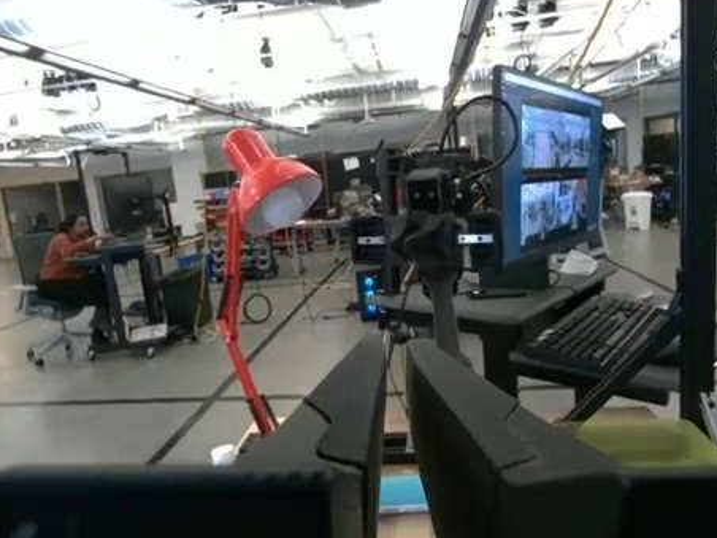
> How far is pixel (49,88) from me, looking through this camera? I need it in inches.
about 177.1 inches
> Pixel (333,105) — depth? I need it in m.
about 4.738 metres
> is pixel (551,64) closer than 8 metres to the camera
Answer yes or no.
yes
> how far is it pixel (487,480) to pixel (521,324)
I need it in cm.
about 110.3 centimetres
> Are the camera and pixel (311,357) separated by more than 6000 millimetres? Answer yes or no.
no
